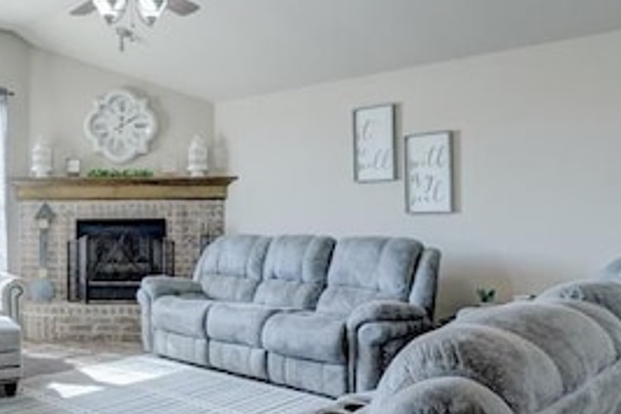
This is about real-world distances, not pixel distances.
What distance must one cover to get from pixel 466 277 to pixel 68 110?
13.0ft

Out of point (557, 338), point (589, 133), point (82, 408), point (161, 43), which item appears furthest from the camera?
point (161, 43)

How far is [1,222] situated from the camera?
5656mm

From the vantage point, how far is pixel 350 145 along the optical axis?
5754 mm

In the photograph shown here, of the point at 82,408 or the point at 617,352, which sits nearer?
the point at 617,352

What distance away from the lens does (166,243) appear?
6.31m

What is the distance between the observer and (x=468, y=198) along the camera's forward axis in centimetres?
525

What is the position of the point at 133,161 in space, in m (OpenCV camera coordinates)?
(-1.82, -0.47, 6.40)

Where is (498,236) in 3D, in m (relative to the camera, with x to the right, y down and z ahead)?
(1.27, 0.21, 5.13)

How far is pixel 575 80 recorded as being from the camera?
16.0 ft

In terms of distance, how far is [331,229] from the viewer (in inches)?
230

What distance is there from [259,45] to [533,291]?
9.13 feet

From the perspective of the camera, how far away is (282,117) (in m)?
6.18

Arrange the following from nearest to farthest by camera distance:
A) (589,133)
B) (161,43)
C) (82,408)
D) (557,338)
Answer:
(557,338) → (82,408) → (589,133) → (161,43)

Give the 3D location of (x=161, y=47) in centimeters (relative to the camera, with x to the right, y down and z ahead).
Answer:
(-138, -146, 578)

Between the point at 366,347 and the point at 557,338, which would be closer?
the point at 557,338

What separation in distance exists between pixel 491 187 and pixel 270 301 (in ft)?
5.93

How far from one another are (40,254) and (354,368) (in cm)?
333

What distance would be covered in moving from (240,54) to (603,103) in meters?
2.67

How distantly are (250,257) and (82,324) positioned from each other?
1733 mm

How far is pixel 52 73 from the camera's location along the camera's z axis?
612 centimetres

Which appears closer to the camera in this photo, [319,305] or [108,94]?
[319,305]

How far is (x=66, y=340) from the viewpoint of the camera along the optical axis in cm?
561
